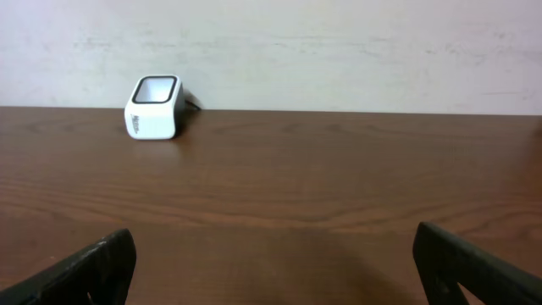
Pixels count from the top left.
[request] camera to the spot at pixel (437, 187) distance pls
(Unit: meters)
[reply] About 0.377 m
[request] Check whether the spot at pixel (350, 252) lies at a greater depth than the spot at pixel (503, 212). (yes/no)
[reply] No
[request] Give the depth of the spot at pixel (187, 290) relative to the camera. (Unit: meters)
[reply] About 0.256 m
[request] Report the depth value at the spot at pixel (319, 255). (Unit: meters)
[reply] About 0.287 m
